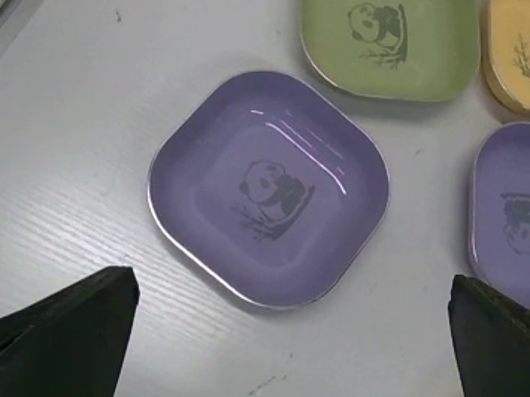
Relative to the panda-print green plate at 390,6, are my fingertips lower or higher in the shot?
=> Lower.
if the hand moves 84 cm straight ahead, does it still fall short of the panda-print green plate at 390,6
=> Nope.
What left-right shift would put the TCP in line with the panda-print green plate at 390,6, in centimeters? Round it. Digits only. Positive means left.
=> -7
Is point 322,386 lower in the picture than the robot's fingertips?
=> Yep.
